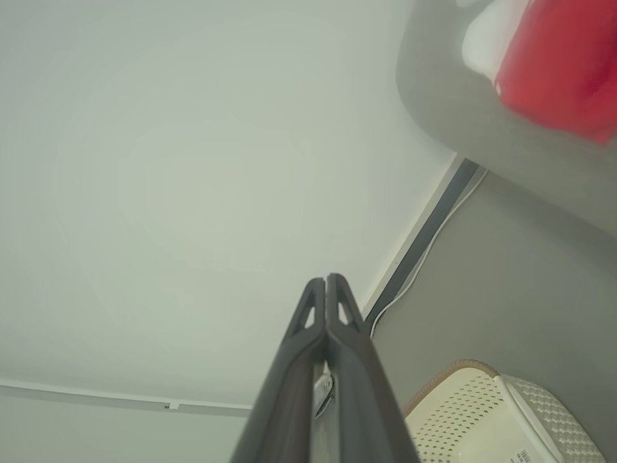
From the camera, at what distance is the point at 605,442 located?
34.8 centimetres

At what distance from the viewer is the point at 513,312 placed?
0.530 metres

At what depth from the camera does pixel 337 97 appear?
61.7cm

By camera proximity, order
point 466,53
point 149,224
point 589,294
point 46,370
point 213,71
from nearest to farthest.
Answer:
point 466,53 → point 589,294 → point 213,71 → point 149,224 → point 46,370

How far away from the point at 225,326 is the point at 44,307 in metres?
0.409

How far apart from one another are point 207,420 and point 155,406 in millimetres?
157

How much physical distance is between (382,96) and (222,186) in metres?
0.364

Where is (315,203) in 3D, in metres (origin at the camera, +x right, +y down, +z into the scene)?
(0.014, -0.062, 0.714)

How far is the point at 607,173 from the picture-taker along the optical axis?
0.168m

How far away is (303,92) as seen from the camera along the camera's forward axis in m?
0.603

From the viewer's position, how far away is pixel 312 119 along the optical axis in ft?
2.064

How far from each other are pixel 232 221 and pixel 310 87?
31.2cm

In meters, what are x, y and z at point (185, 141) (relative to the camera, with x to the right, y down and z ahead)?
(-0.229, -0.166, 0.612)

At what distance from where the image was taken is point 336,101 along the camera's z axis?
620 millimetres

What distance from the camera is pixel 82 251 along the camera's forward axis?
682 mm

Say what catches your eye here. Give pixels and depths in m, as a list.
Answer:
- basket (472, 411): 0.491 m
- clothing (569, 58): 0.137 m

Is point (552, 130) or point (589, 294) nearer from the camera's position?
point (552, 130)

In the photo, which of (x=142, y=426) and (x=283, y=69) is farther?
(x=142, y=426)
